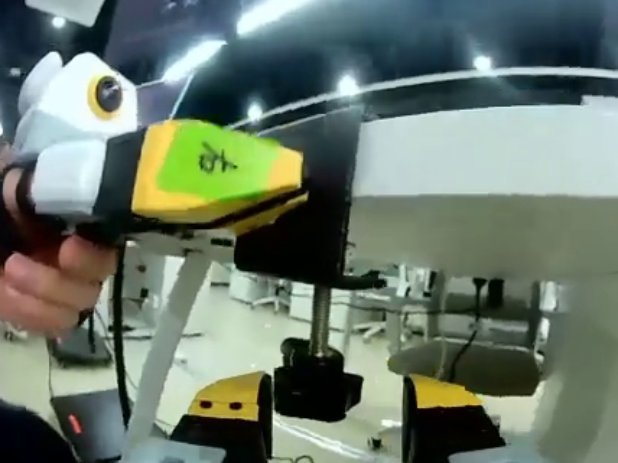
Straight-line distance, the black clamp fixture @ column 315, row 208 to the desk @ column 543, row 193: 65 millimeters.
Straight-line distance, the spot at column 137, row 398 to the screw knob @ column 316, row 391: 713 millimeters.
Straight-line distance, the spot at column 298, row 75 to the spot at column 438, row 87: 1725 millimeters.
